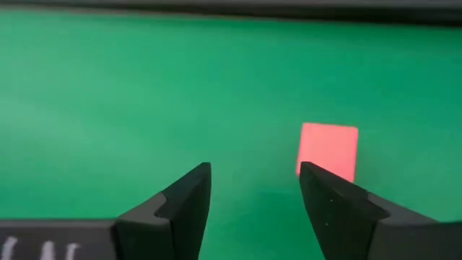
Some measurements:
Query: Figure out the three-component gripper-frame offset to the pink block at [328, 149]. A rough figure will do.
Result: right: 44 millimetres, up: 0 millimetres and forward: 24 millimetres
